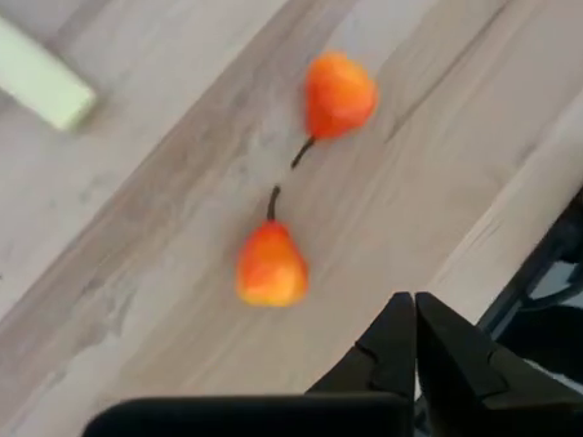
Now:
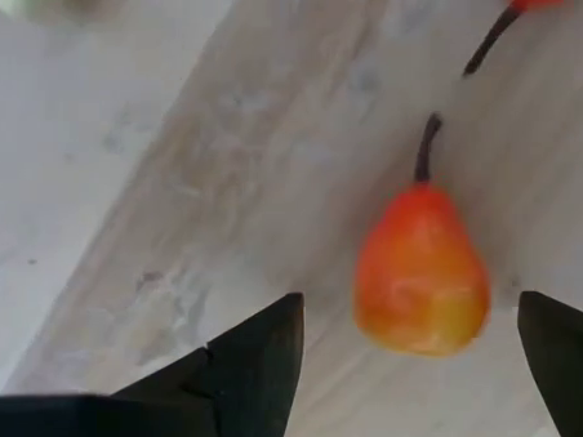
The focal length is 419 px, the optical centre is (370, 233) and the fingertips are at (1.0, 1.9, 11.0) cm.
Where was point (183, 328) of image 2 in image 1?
[113, 320]
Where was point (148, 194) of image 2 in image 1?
[104, 226]
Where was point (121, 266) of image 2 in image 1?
[72, 277]
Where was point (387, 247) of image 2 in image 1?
[256, 248]
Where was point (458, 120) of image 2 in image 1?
[289, 191]
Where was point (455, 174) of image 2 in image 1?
[288, 218]
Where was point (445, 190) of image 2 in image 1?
[283, 225]
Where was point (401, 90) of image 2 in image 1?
[259, 174]
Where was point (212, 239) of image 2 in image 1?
[142, 256]
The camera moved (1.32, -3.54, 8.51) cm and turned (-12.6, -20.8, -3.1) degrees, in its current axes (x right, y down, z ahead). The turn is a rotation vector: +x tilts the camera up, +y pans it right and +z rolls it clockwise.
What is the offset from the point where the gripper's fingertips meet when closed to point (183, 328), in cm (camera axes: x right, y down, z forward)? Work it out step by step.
In image 1: (113, 320)
Lens distortion: small
With the camera's turn undone = (113, 320) rotated by (12.6, 20.8, 3.1) degrees = (292, 212)
Disparity in y = 212 - 328 = -116 px
Pixels from centre = 212 - 233 = -21 px
Depth = (focal length * move down - pixels from centre * move ahead) / disparity = (419 * (-3.54) - (-21) * 8.51) / (-116) = (-1483.26 - (-178.71)) / (-116) = -1304.55 / (-116) = 11.2 cm
Right of the camera = (x - centre x) * depth / focal length = (183 - 370) * 11.2 / 419 = -5.0 cm
Down from the camera = (y - centre y) * depth / focal length = (328 - 233) * 11.2 / 419 = 2.5 cm
From the fingertips = (right, down, depth) - fingertips = (-5.0, 2.5, 11.2) - (1.0, 1.9, 11.0) = (-6.0, 0.6, 0.2) cm
Between the fingers? no
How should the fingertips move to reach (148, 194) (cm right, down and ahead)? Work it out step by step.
In image 1: (104, 226)
Lens distortion: small
With the camera's turn undone = (104, 226) rotated by (12.6, 20.8, 3.1) degrees = (283, 130)
Disparity in x = 283 - 148 = 135 px
Pixels from centre = 283 - 370 = -87 px
Depth = (focal length * move right - pixels from centre * move ahead) / disparity = (419 * 1.32 - (-87) * 8.51) / 135 = (553.08 - (-740.37)) / 135 = 1293.45 / 135 = 9.6 cm
Right of the camera = (x - centre x) * depth / focal length = (148 - 370) * 9.6 / 419 = -5.1 cm
Down from the camera = (y - centre y) * depth / focal length = (194 - 233) * 9.6 / 419 = -0.9 cm
From the fingertips = (right, down, depth) - fingertips = (-5.1, -0.9, 9.6) - (1.0, 1.9, 11.0) = (-6.1, -2.8, -1.4) cm
Between the fingers? no
